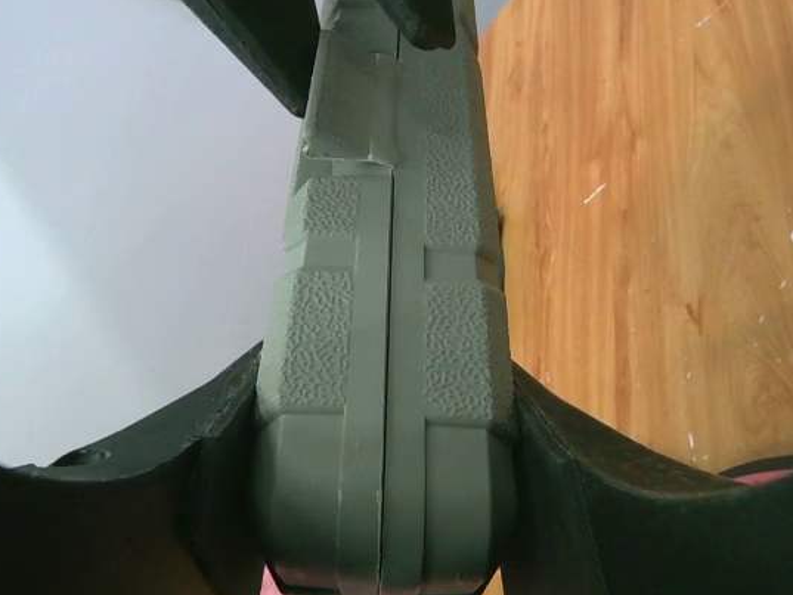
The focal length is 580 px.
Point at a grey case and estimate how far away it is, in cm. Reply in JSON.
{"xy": [384, 502], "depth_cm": 8.6}
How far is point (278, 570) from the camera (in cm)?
9.0
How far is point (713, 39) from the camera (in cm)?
39.1
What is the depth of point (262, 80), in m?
0.135
